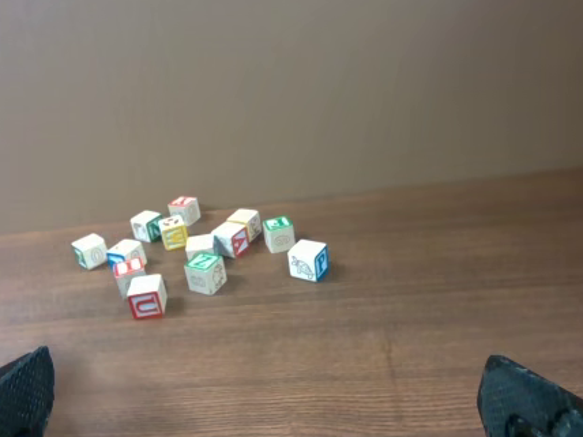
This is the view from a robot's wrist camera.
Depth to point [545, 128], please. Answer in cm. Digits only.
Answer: 60.7
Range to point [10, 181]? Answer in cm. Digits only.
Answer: 62.2
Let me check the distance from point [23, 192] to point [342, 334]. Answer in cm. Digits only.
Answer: 52.5
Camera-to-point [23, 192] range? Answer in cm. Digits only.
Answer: 63.1
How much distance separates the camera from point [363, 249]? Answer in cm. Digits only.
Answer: 49.9
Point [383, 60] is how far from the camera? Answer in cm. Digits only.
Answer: 56.3
